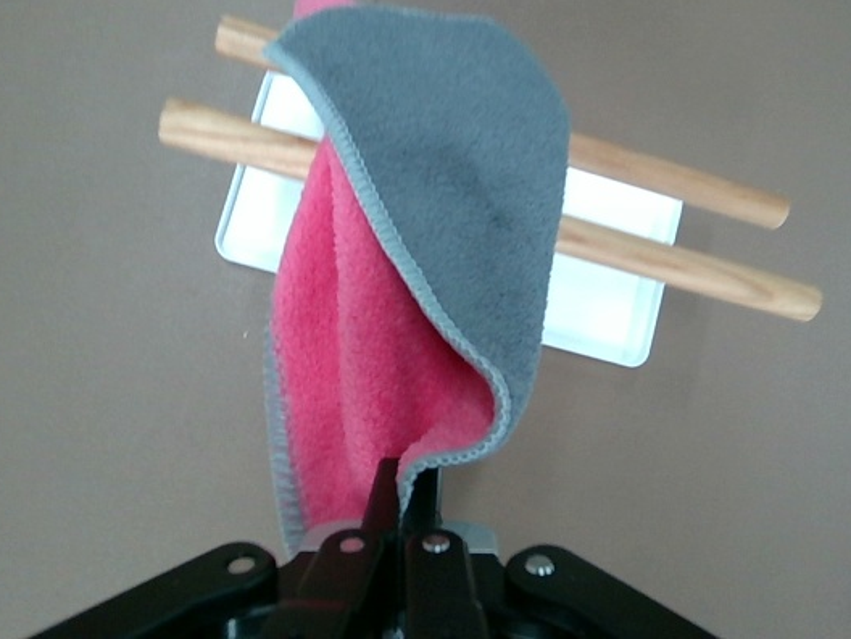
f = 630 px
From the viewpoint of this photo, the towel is 154 mm away.
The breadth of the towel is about 72 mm.
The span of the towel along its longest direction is 116 mm.
